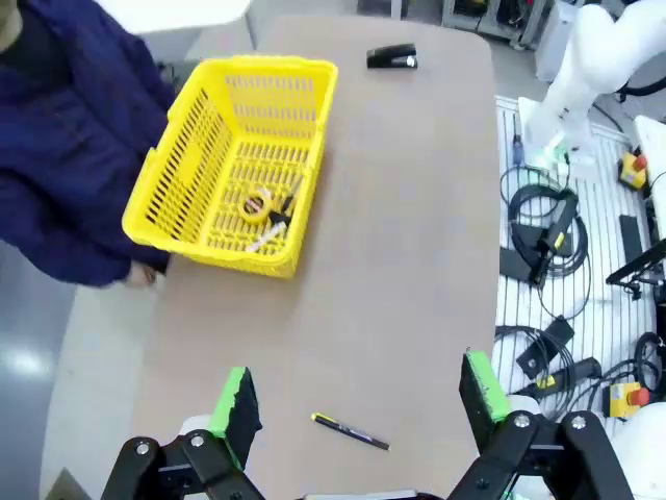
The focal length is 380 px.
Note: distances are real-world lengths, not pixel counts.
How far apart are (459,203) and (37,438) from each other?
2.18m

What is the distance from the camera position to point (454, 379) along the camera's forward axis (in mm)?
564

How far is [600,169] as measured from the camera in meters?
0.84

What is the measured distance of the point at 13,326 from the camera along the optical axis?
1.59 metres

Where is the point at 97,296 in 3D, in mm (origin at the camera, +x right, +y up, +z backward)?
(-1166, -218, -1618)

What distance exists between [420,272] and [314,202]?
231 millimetres

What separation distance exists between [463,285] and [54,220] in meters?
0.77

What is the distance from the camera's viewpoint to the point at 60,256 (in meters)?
0.62

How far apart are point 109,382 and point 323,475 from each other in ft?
4.58

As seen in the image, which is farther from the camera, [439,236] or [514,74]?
[514,74]

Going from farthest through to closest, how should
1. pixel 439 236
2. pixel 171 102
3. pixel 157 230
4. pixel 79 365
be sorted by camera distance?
pixel 79 365 → pixel 171 102 → pixel 439 236 → pixel 157 230

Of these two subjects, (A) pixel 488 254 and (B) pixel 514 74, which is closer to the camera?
(A) pixel 488 254

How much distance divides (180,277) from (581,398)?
2.787ft

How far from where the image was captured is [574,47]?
577 millimetres

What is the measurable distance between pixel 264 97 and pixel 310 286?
0.35 m

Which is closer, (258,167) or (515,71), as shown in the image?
(258,167)

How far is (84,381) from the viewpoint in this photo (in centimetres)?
146.4

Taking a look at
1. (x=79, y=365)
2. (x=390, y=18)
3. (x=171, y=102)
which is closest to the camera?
(x=171, y=102)

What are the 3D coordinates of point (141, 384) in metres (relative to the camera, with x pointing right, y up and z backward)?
(-0.344, -0.239, -0.592)

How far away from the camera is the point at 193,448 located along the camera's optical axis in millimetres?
91

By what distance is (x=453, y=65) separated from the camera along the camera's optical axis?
0.80 m

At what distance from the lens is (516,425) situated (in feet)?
0.28

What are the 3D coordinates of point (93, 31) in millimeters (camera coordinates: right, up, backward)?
(-450, 417, -520)
